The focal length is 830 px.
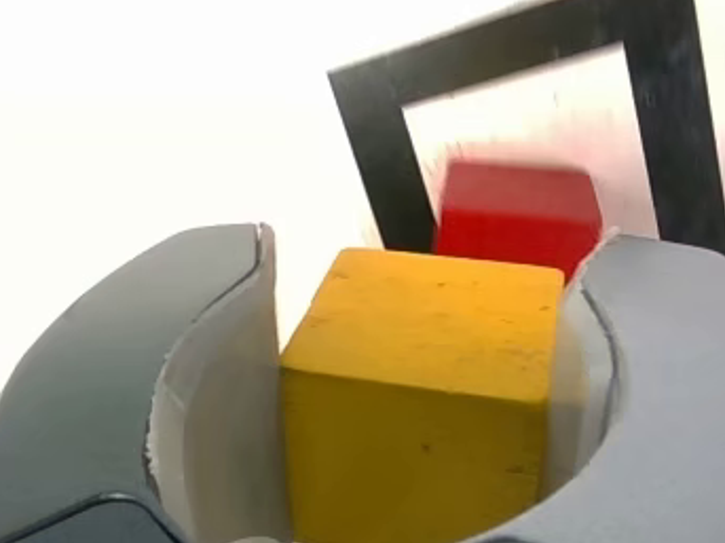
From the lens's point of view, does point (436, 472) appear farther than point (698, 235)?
No

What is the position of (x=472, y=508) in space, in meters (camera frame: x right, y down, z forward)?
(0.015, 0.033, 0.116)

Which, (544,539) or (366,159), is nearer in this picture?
(544,539)

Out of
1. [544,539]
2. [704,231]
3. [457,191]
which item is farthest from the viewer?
[704,231]

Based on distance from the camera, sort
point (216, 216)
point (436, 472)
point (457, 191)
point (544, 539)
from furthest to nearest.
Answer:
point (216, 216) → point (457, 191) → point (436, 472) → point (544, 539)

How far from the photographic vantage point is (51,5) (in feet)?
0.81

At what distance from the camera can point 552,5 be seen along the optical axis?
22.9 cm

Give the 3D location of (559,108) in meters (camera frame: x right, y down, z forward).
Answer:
(0.054, -0.045, 0.240)

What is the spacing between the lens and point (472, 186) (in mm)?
229

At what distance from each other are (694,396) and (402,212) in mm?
187

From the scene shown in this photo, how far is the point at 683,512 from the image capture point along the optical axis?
6.5cm

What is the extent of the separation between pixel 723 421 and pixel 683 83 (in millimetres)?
179

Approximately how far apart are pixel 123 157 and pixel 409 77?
3.79 inches

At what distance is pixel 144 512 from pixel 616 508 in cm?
3.9

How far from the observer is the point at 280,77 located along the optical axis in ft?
0.81

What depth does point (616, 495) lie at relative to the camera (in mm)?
66

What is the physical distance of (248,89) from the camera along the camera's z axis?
0.823 feet

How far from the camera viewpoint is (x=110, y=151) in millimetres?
266

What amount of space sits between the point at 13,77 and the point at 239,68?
3.03 inches

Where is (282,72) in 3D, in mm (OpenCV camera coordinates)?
(-24, -59, 247)

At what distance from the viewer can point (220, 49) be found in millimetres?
247

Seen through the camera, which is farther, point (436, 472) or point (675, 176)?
point (675, 176)

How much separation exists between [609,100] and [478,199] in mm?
50
